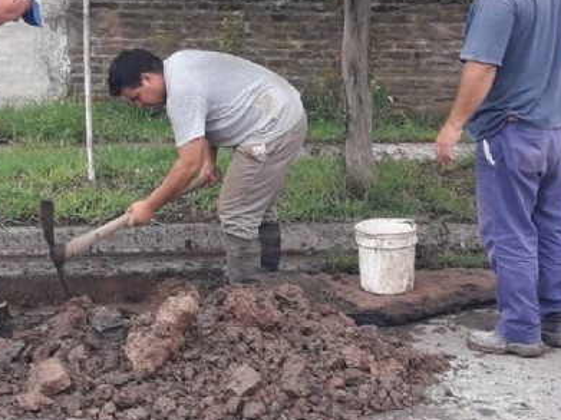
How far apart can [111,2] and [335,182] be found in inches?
144

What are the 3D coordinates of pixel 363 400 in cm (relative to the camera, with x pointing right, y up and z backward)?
(32, -73, -449)

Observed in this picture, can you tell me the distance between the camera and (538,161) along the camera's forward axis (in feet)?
16.6

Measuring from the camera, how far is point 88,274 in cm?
637

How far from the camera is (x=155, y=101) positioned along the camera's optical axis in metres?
5.36

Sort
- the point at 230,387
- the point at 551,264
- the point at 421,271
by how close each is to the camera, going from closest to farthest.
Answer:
1. the point at 230,387
2. the point at 551,264
3. the point at 421,271

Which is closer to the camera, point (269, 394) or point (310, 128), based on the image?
point (269, 394)

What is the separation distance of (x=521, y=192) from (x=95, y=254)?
9.09 feet

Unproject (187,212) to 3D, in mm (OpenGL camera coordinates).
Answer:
(-586, -17, -7225)

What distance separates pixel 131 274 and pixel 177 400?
205 cm

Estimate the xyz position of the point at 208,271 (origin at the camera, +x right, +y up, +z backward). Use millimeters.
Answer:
(-403, -345, -6487)

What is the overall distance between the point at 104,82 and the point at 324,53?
6.71 ft

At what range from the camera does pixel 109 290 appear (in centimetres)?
629

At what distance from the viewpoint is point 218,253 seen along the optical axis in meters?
6.96

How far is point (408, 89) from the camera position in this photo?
10799 mm

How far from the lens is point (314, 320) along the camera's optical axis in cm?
504

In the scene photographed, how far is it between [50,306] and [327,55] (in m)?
5.16

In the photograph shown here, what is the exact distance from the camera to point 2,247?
22.4 ft

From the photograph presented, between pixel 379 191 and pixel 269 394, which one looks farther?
pixel 379 191

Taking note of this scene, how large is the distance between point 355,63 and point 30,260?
2436mm

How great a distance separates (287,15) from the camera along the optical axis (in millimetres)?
10517

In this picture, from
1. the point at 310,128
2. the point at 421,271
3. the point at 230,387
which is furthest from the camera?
the point at 310,128

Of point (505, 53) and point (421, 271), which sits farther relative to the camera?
point (421, 271)
